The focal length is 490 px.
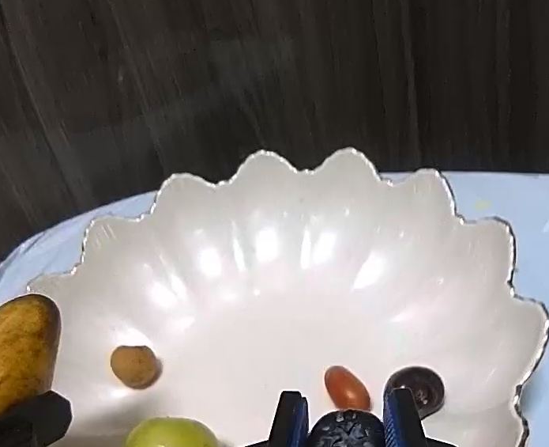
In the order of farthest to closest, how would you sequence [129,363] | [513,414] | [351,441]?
[129,363], [513,414], [351,441]

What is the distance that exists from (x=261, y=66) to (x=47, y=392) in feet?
1.461

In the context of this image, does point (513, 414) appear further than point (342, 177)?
No

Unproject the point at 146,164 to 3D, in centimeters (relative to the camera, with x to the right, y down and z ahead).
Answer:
(-14.6, -6.8, 53.8)

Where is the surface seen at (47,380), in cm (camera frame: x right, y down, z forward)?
(-8.9, 5.7, 16.6)

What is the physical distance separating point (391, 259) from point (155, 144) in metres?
0.338

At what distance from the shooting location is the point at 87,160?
1.675ft

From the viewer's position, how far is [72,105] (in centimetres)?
47.6

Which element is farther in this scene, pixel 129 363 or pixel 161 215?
pixel 161 215

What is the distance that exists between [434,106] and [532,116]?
0.577 ft

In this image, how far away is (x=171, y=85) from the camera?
506 millimetres

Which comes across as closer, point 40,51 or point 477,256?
point 477,256

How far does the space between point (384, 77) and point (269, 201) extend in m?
0.336

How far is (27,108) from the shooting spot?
458 millimetres

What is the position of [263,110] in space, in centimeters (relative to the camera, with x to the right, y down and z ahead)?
(-1.5, -13.2, 55.8)

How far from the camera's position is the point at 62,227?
0.468m

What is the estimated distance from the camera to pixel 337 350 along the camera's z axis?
0.884 feet

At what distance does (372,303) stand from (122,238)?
0.559 ft

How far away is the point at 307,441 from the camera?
10.6 cm

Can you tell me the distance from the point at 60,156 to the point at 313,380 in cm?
38.8

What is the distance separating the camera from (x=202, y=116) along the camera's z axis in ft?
1.757

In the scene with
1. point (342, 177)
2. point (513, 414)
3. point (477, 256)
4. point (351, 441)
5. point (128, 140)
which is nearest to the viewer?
point (351, 441)

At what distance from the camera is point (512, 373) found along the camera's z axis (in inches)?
6.91
